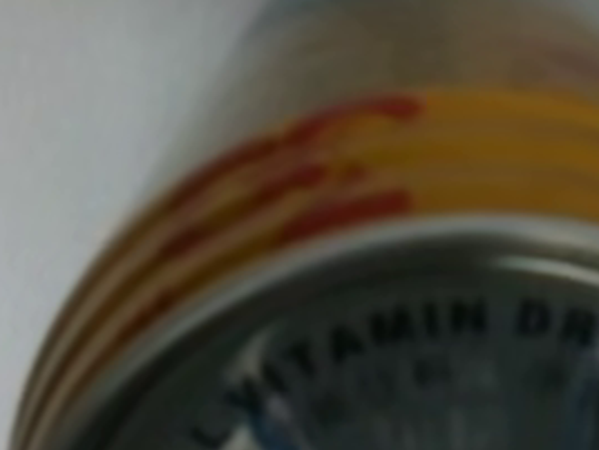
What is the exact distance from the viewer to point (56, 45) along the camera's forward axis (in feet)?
0.54

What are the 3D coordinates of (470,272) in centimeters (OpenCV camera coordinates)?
(1.0, 0.3, 8.3)

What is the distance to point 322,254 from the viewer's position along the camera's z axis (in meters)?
0.08

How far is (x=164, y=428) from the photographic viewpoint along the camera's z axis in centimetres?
8.7

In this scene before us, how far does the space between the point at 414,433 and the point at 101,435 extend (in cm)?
2.0

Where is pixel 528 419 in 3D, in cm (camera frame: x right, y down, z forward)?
(1.4, 1.2, 8.5)

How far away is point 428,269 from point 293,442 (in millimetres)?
14

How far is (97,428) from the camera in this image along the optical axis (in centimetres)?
8.8

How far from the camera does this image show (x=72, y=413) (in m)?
0.09

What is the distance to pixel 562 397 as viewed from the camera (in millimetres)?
84

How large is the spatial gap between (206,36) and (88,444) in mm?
85

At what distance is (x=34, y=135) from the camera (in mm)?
168

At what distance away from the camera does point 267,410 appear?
0.282 ft

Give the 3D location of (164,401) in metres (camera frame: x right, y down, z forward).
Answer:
(-0.008, 0.011, 0.086)

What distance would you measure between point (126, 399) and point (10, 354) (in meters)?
0.09

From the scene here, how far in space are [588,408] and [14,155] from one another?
10.1 centimetres

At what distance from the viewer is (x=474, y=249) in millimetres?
82
